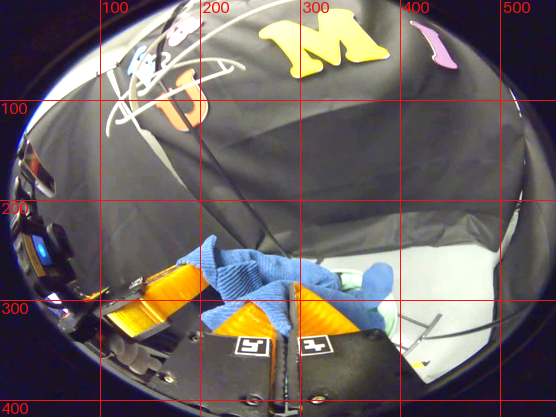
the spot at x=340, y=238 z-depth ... 40.9 inches
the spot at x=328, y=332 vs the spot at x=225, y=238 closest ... The spot at x=328, y=332
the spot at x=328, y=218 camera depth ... 39.0 inches
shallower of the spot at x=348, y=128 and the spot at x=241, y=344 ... The spot at x=241, y=344
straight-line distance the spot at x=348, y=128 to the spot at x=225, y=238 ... 36.2 inches
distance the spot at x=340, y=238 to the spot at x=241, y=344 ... 41.7 inches
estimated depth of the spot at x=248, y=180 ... 35.8 inches
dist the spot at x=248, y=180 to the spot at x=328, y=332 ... 34.7 inches
